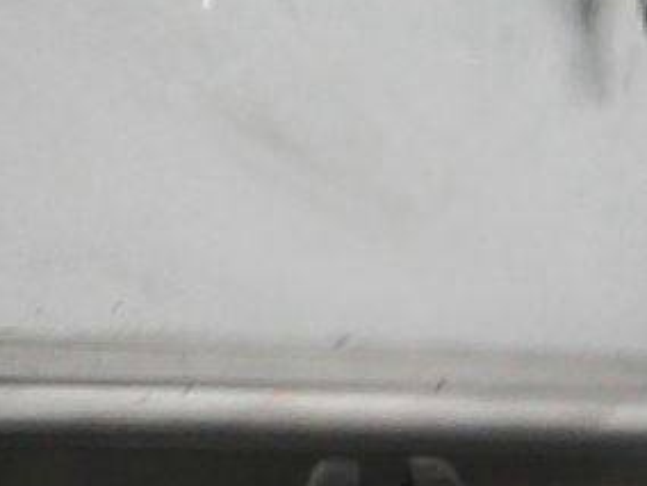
Depth of the spot at pixel (x=119, y=405) from the viewer?
That's 240 mm.
Along the viewing direction, how far away is the spot at pixel (x=83, y=354)?
Around 241 mm.
From where this photo was taken, how far away is the spot at pixel (x=167, y=199)?
Roughly 251 mm.
